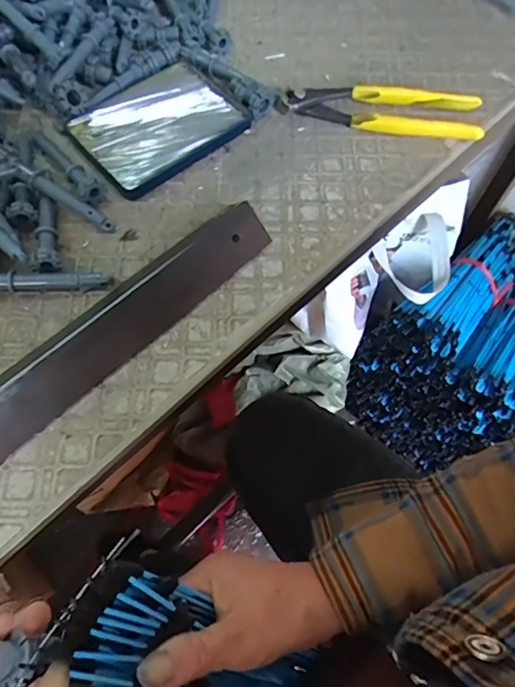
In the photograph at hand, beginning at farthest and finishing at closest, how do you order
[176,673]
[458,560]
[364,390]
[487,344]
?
1. [364,390]
2. [487,344]
3. [458,560]
4. [176,673]

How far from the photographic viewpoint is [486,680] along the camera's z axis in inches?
7.12

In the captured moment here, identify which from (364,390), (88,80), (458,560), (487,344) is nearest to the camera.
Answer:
(458,560)

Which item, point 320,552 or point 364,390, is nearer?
point 320,552

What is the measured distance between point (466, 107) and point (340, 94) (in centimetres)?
10.7

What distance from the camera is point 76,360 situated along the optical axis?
0.304 metres

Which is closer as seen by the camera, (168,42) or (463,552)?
(463,552)

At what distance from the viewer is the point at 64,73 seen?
39.2 cm

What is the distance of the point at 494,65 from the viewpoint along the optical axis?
1.470ft

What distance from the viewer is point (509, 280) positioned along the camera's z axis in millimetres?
814

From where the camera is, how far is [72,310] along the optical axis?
337 millimetres

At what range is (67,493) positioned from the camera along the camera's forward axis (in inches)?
11.28

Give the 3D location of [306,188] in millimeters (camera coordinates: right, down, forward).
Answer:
(39, -122, 385)

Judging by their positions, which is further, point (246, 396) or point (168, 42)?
point (246, 396)

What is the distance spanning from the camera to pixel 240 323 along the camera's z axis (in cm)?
33.3

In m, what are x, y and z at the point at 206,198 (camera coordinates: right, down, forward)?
(-0.040, -0.114, 0.382)

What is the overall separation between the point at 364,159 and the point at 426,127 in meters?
0.060

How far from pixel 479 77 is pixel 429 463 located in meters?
0.755

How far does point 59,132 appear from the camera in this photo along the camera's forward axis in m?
0.405

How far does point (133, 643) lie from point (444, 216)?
2.267ft

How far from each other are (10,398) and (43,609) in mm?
115

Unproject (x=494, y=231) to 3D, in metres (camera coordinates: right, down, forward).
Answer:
(0.405, -0.192, 0.833)

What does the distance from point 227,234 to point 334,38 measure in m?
0.269
